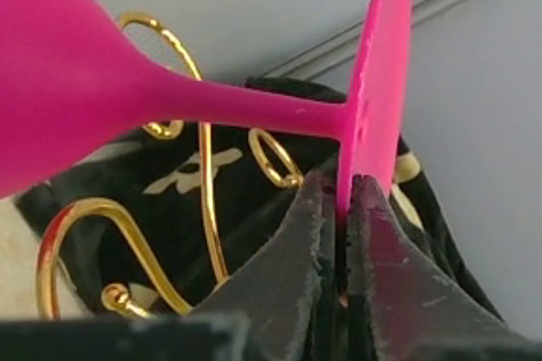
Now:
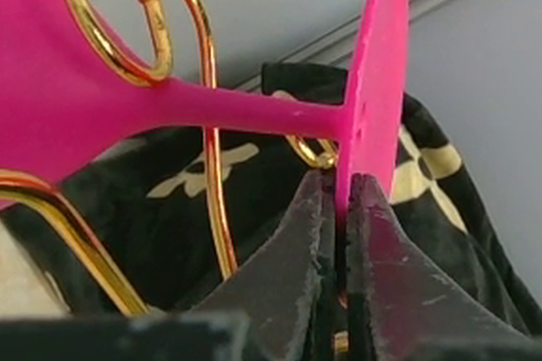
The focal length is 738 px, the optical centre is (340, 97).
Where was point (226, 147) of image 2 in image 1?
[216, 150]
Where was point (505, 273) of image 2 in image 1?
[456, 267]
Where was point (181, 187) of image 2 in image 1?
[173, 185]
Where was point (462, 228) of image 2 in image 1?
[420, 227]
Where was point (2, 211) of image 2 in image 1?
[20, 203]
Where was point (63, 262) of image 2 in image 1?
[70, 248]
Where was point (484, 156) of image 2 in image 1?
[442, 164]
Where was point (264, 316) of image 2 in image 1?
on the gripper
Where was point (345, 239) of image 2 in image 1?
on the gripper
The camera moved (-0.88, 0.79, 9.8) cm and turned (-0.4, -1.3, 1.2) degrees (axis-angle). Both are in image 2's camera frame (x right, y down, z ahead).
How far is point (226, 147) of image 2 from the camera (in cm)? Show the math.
Match in image 1: (216, 150)
Lens distortion: small
Corrected for the turn = (216, 150) rotated by (0.4, 1.3, -1.2) degrees = (234, 147)
Disparity in x = 234 − 226 = 8 px, too small to triangulate
Estimated depth ≈ 69.4 cm
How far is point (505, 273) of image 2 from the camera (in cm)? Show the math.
Match in image 1: (456, 267)
Lens distortion: small
Corrected for the turn = (456, 267) rotated by (0.4, 1.3, -1.2) degrees = (477, 260)
Disparity in x = 477 − 505 = -28 px
Pixels from centre = 477 − 340 = 137 px
Depth = (focal length × move right − pixels from centre × move ahead) ÷ disparity = (738 × (-0.88) − 137 × 9.8) ÷ (-28) = (-649.44 − 1342.6) ÷ (-28) = -1992.04 ÷ (-28) = 71.1 cm
